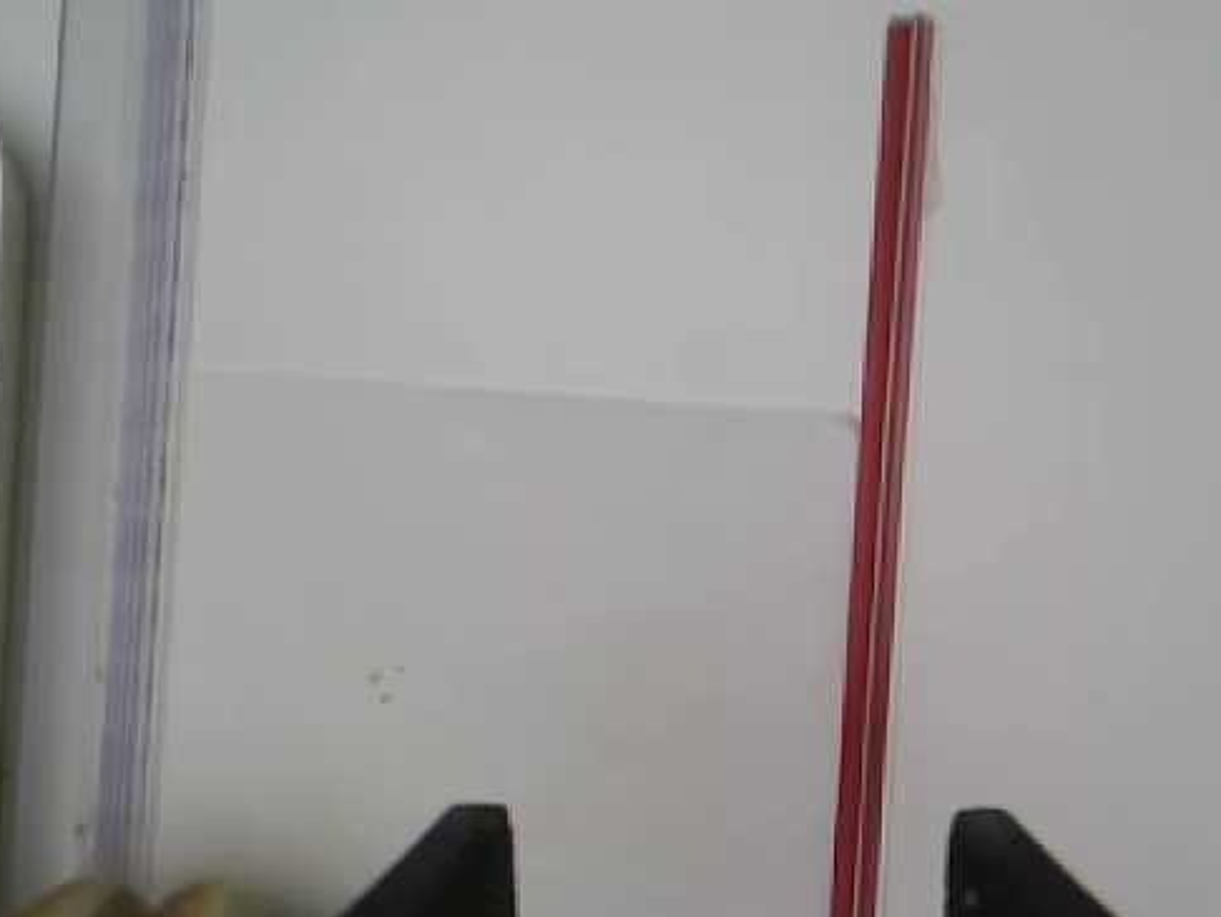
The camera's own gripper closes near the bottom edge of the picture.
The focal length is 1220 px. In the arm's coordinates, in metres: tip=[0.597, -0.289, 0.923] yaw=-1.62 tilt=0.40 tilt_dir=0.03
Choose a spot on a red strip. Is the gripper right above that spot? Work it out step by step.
Red strip: at (908, 69)
Spot straight below the gripper: (747, 726)
Error right in the picture: about 0.034 m
Error up in the picture: about 0.148 m
Picture right, in the arm's axes = (cos(yaw), sin(yaw)) = (cos(-1.62), sin(-1.62)) = (-0.049, -0.999)
Picture up, in the arm's axes = (-sin(yaw), cos(yaw)) = (0.999, -0.049)
Move = error right * picture right + error up * picture up = 0.034 * (-0.049, -0.999) + 0.148 * (0.999, -0.049) = (0.146, -0.041) m
Target = tip + move = (0.597, -0.289) + (0.146, -0.041) = (0.743, -0.330) m
Distance to move = sqrt(0.146^2 + (-0.041)^2) = 0.152 m
Lined up (within 0.02 m)? 0.152 >= 0.02, so no
